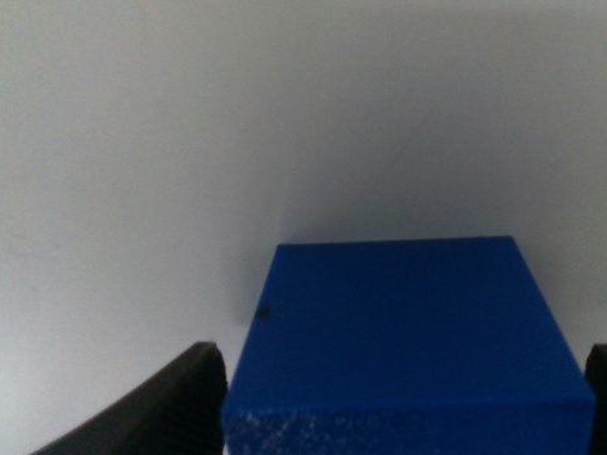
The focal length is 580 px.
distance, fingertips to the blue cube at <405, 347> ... 4 centimetres
